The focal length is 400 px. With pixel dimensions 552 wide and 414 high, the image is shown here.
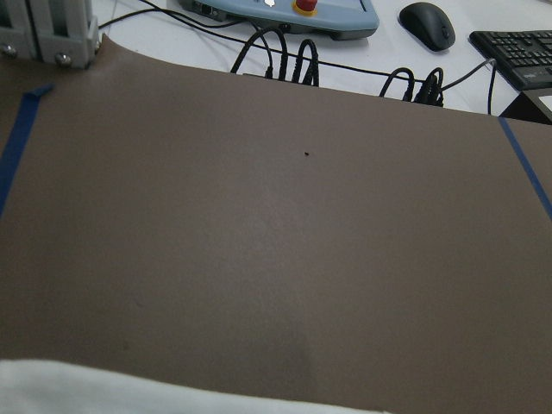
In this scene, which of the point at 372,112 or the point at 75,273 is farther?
the point at 372,112

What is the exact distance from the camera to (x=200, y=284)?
220 mm

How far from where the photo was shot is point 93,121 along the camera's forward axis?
0.867 feet

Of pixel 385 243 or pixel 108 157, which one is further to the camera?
pixel 385 243

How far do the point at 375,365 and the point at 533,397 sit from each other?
0.101m

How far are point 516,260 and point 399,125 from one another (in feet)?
0.469

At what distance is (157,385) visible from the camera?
18.6cm

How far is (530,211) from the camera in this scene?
33.2cm

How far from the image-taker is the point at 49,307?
0.634ft

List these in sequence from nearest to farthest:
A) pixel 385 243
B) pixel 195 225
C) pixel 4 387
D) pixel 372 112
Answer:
pixel 4 387 < pixel 195 225 < pixel 385 243 < pixel 372 112

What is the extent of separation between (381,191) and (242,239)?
11.8cm

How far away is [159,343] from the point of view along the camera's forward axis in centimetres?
19.7

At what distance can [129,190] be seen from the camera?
0.242 m

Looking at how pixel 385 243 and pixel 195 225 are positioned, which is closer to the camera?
pixel 195 225

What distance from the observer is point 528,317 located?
10.54 inches

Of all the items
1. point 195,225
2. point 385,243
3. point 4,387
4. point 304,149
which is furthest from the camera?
point 304,149

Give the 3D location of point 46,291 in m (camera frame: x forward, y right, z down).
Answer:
(0.197, -0.114, 0.042)

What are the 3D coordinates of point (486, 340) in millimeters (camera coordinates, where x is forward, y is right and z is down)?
(249, 131, 84)

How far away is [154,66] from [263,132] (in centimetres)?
10.0

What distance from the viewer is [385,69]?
0.573m

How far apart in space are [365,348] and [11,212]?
0.208 meters

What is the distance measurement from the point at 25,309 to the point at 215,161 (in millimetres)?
139

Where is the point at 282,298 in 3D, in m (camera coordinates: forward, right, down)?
(0.229, 0.003, 0.053)
